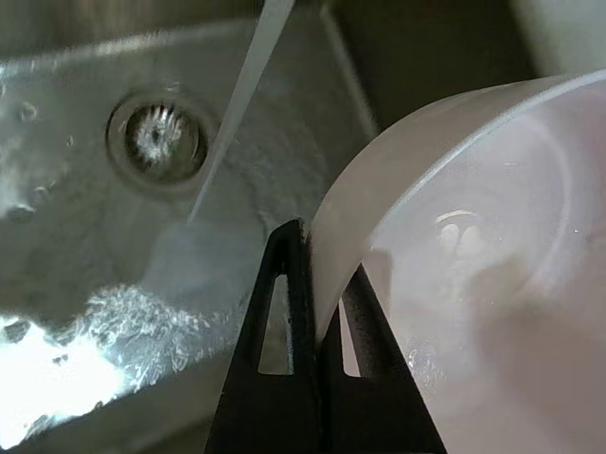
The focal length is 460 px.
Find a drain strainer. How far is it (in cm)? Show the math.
Location: (159, 125)
Opposite edges: (108, 122), (205, 153)
Span in pixels = √((205 - 108)² + (153 - 122)²) = 102 px
Physical span ≈ 10.1 cm
Distance from the camera = focal length · physical span / span in pixels = 460 · 10.1 / 102 = 45.5 cm
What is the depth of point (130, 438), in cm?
41.7
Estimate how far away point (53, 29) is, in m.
0.417
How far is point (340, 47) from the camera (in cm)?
52.9
